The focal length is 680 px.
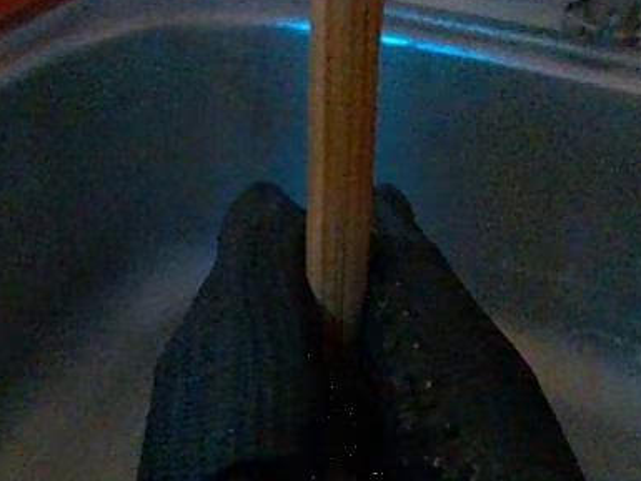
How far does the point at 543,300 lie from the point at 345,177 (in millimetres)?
321

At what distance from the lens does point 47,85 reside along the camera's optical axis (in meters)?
0.272

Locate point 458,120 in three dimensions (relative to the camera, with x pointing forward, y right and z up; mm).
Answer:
(328, 66, 58)

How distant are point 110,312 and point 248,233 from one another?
0.292 meters

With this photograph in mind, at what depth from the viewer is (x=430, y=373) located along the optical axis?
0.064 metres

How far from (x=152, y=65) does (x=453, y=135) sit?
0.493 feet

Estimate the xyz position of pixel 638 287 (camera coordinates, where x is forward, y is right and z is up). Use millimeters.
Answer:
(345, 154, -22)

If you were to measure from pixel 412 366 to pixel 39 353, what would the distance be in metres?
0.284

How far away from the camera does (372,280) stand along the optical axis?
2.93 inches

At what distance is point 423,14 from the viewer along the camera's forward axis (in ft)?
1.078

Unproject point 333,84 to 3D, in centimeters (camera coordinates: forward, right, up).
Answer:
(6.7, 0.1, 1.6)

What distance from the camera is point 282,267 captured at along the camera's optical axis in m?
0.072

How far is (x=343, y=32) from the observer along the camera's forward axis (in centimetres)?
6.7

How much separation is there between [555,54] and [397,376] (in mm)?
285

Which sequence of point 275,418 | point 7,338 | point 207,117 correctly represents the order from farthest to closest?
1. point 207,117
2. point 7,338
3. point 275,418

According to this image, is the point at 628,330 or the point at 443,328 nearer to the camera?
the point at 443,328

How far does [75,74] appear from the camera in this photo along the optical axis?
0.284 metres

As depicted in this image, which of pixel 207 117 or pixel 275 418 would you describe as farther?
pixel 207 117

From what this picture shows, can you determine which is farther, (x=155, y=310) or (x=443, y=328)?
(x=155, y=310)

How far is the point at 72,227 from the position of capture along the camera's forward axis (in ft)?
1.012

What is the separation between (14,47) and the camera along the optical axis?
270 mm

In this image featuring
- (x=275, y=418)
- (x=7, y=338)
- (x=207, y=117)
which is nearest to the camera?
(x=275, y=418)

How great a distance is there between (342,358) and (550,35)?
0.287 metres
